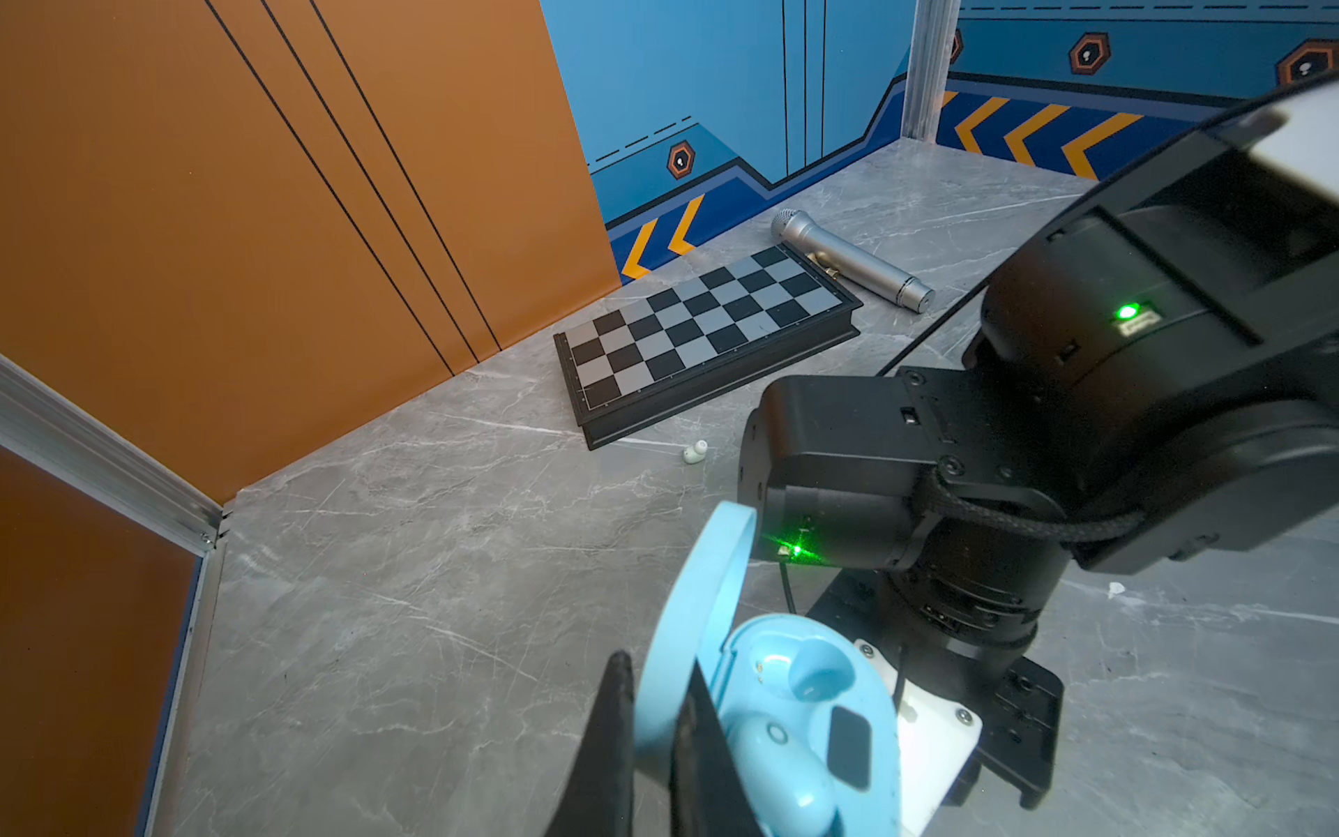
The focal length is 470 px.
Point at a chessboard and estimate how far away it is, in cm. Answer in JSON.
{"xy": [685, 344], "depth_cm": 50.9}
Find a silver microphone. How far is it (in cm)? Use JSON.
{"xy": [834, 251], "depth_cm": 57.1}
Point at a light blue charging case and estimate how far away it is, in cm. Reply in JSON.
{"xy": [778, 730], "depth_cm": 9.3}
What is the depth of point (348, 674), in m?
0.390
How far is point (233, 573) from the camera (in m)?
0.493
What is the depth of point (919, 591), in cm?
19.3
